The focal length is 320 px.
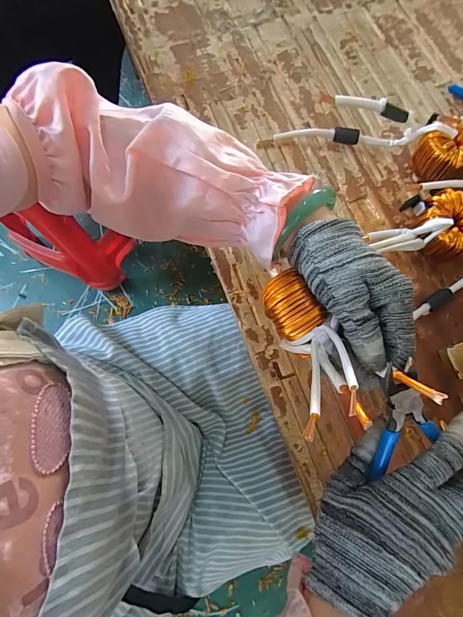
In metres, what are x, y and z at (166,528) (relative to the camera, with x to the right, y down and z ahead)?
(-0.071, 0.251, 0.373)

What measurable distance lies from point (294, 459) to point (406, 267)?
0.809 feet

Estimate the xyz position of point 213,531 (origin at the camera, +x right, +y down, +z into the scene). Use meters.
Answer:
(-0.019, 0.272, 0.391)

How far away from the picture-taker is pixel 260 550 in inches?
15.97

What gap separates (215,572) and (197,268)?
92.9 centimetres

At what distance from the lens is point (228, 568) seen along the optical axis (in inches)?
16.21

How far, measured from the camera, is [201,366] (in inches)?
17.67

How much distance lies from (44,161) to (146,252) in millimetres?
1044

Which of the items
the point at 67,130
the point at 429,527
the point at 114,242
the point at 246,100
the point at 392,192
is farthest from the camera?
the point at 114,242

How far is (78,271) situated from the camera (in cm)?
109.6

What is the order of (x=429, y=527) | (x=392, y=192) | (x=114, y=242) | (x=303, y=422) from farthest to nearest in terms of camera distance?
(x=114, y=242) → (x=392, y=192) → (x=303, y=422) → (x=429, y=527)

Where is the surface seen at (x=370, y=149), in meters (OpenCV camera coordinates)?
(0.183, -0.207, 0.410)

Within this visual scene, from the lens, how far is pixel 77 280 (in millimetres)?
1173

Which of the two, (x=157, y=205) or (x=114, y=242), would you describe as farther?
(x=114, y=242)

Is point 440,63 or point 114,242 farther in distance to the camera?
point 114,242

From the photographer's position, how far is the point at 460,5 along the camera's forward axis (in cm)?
49.5

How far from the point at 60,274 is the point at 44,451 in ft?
3.58

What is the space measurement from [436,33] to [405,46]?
63 millimetres

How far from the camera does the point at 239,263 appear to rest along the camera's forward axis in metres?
0.38

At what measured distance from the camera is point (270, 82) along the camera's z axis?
46.5 cm

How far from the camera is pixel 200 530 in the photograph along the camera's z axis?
1.296ft

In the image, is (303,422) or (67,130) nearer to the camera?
(67,130)

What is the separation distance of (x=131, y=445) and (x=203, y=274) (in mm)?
874
